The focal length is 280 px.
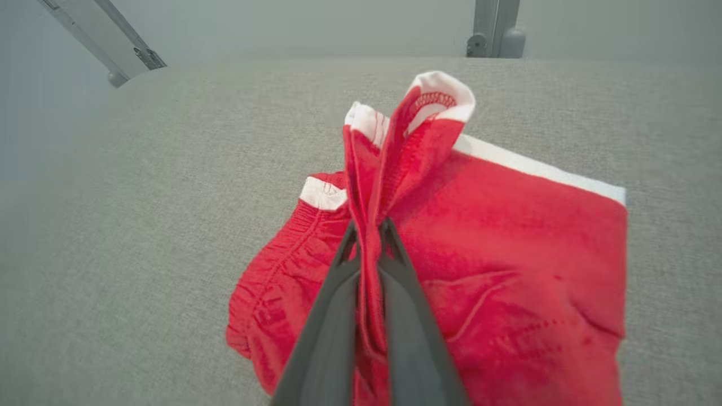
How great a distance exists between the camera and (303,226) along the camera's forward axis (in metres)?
0.162

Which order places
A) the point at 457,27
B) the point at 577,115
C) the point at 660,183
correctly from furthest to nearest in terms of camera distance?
the point at 457,27
the point at 577,115
the point at 660,183

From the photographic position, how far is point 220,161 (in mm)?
259

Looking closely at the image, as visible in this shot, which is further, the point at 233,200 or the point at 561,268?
the point at 233,200

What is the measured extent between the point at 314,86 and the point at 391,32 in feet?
1.094

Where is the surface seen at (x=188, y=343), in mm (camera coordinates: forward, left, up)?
(179, 113, -93)

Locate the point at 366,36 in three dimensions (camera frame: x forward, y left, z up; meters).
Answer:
(0.552, -0.015, 0.334)

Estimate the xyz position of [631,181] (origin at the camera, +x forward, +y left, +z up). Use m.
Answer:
(0.167, -0.171, 0.013)

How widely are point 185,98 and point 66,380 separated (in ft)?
0.991

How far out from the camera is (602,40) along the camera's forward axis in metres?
0.423

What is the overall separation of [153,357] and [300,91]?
26.0 centimetres

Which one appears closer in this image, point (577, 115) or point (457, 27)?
point (577, 115)

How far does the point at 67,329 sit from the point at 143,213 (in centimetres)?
10.6

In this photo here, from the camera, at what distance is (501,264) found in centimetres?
13.1

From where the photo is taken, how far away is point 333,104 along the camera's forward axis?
26.8cm

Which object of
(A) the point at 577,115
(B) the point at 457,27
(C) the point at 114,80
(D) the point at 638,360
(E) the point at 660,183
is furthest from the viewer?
(C) the point at 114,80

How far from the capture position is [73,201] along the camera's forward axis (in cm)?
28.9

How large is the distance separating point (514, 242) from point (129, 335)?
0.854ft

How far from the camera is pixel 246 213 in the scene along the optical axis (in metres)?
0.220

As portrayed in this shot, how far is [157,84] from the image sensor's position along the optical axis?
0.388m

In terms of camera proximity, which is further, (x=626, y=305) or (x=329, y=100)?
(x=329, y=100)

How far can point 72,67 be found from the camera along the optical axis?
0.627 meters

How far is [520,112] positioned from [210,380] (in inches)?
11.30
